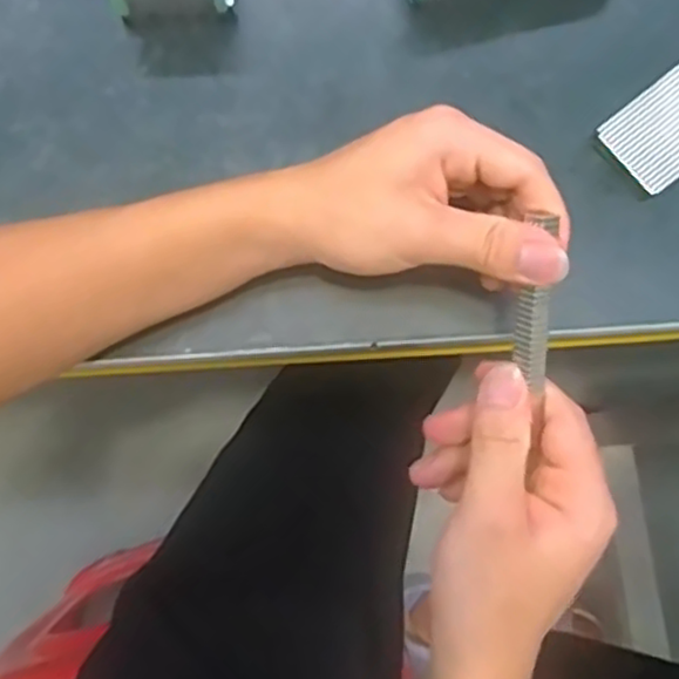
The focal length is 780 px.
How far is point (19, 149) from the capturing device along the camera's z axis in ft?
1.219

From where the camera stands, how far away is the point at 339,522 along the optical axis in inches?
19.43

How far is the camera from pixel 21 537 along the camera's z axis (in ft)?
3.540

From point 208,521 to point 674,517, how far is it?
2.476ft

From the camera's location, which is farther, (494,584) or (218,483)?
(218,483)

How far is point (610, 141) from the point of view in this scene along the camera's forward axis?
36.3cm

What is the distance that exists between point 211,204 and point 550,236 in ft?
0.443

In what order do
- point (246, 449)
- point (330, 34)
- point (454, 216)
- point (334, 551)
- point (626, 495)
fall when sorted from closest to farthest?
point (454, 216) < point (330, 34) < point (334, 551) < point (246, 449) < point (626, 495)

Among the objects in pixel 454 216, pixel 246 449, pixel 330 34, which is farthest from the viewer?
pixel 246 449

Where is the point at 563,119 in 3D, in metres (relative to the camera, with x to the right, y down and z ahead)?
(0.112, -0.110, 0.377)

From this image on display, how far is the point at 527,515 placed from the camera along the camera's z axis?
0.316 meters

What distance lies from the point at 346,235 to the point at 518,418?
10.2 cm

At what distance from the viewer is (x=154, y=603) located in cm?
50.2

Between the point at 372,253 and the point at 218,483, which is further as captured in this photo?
the point at 218,483

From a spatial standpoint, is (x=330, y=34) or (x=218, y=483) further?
(x=218, y=483)

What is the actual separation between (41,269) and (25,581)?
88.0cm

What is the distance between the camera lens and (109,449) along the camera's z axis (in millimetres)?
1076

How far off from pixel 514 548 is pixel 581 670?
21.04 inches

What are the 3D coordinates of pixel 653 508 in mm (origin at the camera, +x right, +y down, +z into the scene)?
(417, 219, 1074)

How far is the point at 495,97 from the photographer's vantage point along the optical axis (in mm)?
379

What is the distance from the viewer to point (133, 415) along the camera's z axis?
107.3cm

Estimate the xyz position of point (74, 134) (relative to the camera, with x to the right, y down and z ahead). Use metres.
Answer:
(-0.130, -0.101, 0.373)

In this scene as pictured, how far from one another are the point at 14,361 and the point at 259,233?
0.109m
